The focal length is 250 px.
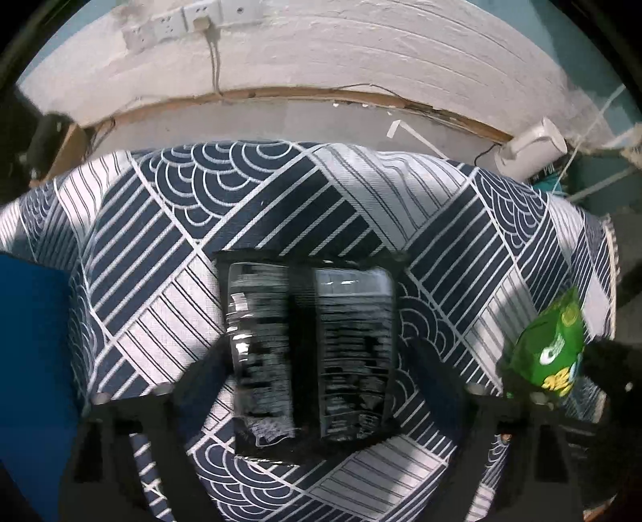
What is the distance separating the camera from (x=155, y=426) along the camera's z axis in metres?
0.05

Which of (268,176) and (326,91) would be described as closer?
(268,176)

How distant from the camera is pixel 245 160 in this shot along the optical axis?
11.3 centimetres

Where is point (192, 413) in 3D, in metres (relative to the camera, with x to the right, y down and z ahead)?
(-0.042, 0.047, 0.064)

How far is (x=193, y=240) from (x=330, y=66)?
61.0cm

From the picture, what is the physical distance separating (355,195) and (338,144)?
0.03 m

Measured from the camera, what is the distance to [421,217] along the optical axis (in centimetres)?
12.9

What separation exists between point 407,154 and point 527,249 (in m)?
0.12

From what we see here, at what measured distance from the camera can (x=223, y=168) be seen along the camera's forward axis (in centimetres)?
11.1

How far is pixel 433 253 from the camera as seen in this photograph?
0.13 metres

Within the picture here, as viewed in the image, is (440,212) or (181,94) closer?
(440,212)

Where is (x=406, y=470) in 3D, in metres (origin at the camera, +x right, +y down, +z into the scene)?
(0.063, 0.143, 0.125)

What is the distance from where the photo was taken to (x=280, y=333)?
0.306ft

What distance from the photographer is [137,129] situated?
509mm

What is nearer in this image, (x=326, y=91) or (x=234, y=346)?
(x=234, y=346)

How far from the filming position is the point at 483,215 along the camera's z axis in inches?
5.26

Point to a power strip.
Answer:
(172,24)

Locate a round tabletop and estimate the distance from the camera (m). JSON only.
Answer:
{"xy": [168, 224], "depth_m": 0.109}

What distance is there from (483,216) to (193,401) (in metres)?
0.18
